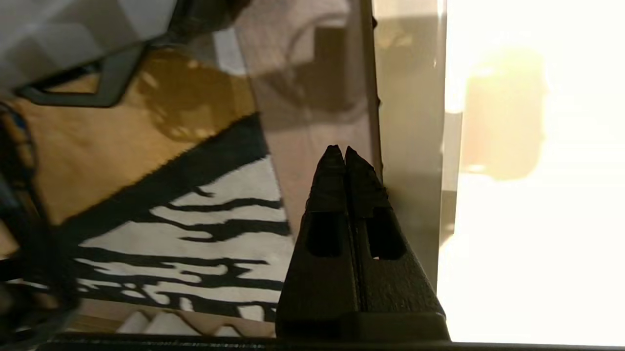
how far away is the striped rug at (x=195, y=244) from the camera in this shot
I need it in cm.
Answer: 81.1 cm
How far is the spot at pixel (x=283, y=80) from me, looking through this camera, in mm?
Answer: 530 mm
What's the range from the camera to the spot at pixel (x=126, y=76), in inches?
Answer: 14.0 in
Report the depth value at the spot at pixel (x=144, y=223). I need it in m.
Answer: 0.827 m
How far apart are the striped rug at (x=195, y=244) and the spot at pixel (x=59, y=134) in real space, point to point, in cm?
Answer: 41.7 cm
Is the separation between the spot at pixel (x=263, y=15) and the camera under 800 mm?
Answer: Yes
